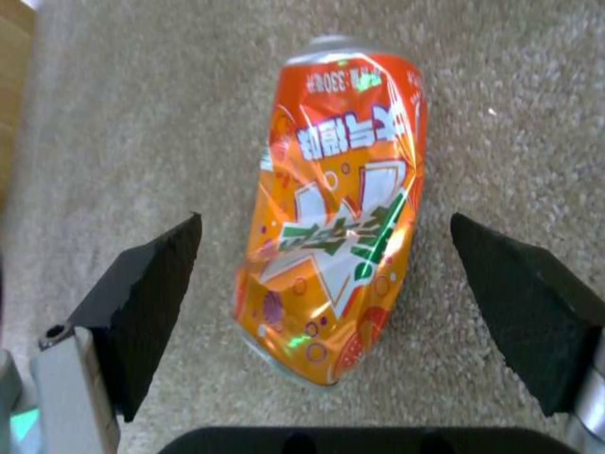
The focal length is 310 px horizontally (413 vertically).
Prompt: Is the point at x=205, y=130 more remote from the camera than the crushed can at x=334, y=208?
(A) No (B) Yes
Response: (B) Yes

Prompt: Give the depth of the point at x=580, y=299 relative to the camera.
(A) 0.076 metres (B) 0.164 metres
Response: (A) 0.076 metres

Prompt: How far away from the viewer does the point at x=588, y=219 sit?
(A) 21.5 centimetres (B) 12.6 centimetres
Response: (B) 12.6 centimetres

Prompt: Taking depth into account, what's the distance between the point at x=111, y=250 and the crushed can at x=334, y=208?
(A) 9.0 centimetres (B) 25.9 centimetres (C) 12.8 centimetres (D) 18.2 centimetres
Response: (B) 25.9 centimetres

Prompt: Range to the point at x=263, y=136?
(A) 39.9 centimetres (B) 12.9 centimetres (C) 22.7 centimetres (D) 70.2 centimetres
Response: (C) 22.7 centimetres

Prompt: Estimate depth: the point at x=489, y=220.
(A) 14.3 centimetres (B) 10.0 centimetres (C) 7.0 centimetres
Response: (A) 14.3 centimetres

